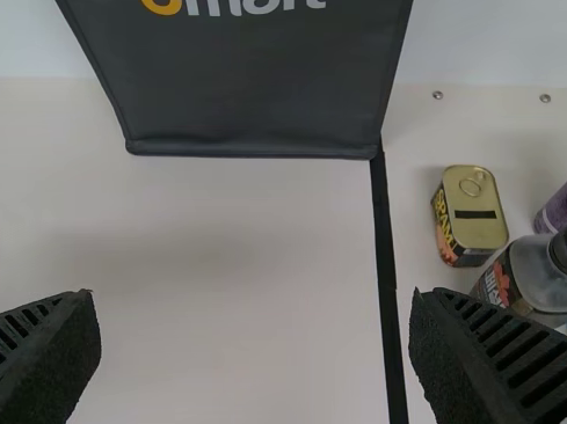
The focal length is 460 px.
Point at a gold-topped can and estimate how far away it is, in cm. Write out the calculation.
Pixel: (467, 210)
Opposite edges: (462, 165), (476, 265)
Span in the image = √((476 − 462)² + (265 − 165)²) = 101 px
Real span ≈ 11.0 cm
Depth = focal length × real span / span in the image = 460 × 11.0 / 101 = 50.1 cm
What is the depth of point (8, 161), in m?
0.537
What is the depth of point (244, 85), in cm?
45.0
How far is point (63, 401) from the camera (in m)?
0.093
